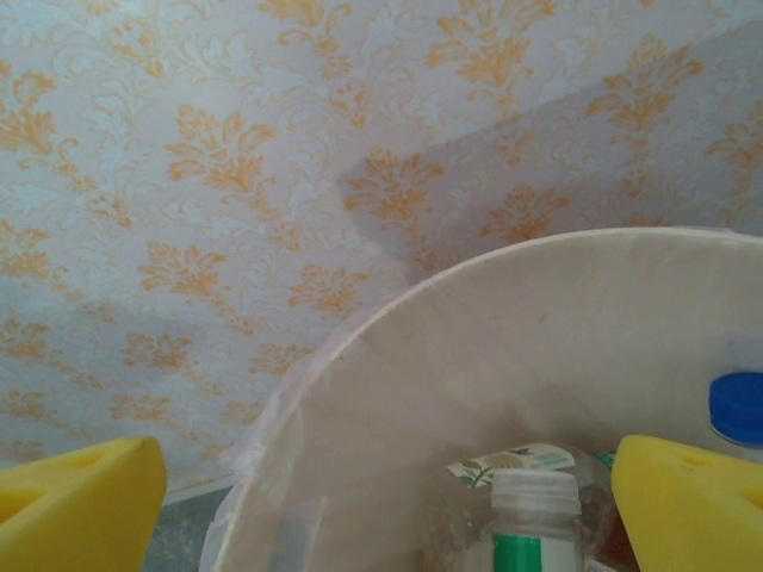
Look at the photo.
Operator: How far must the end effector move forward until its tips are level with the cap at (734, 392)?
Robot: 8.9 cm
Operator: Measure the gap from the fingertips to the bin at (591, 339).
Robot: 16.9 cm
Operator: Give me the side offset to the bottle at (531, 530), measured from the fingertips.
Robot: 6.4 cm right
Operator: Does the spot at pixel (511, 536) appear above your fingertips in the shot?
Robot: No
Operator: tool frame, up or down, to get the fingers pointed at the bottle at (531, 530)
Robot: Down
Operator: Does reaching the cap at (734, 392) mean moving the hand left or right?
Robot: Right
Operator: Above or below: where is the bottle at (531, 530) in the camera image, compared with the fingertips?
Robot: Below
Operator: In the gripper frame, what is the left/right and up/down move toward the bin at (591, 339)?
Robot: 10.1 cm right / 5.3 cm down
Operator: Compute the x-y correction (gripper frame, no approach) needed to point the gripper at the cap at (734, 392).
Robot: 14.9 cm right / 5.7 cm down
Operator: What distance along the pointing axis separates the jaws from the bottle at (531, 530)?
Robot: 6.7 cm
